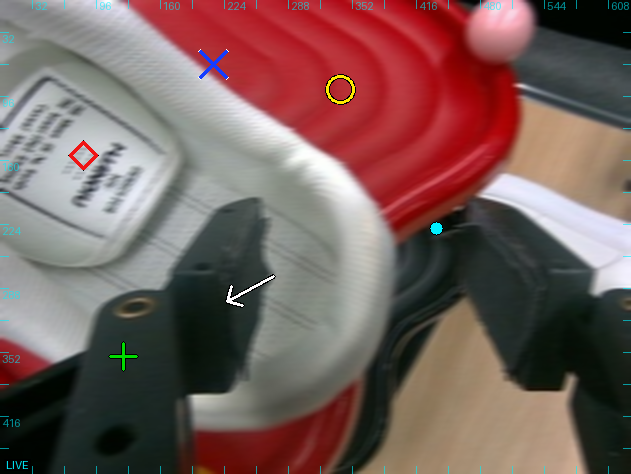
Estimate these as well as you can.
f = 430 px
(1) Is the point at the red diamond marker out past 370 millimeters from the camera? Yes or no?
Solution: no
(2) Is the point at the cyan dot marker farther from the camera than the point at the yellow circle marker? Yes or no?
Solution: yes
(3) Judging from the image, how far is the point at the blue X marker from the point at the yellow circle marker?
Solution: approximately 66 millimeters
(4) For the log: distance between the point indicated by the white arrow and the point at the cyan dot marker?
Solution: approximately 358 millimeters
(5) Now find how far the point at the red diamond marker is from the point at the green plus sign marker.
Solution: approximately 116 millimeters
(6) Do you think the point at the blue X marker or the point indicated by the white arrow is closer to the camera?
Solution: the point indicated by the white arrow
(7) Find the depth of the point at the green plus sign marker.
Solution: approximately 63 millimeters
